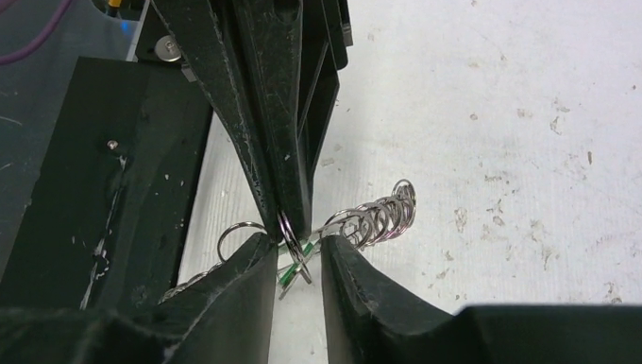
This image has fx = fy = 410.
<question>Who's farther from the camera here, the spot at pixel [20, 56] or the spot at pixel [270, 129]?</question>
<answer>The farther one is the spot at pixel [20, 56].</answer>
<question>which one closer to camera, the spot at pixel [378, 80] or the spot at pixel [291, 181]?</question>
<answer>That's the spot at pixel [291, 181].</answer>
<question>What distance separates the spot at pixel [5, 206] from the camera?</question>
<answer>Depth: 33.0 centimetres.</answer>
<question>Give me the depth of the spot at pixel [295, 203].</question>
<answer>Estimated at 14.6 centimetres.</answer>
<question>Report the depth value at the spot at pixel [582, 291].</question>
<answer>I'd estimate 33.6 centimetres.</answer>
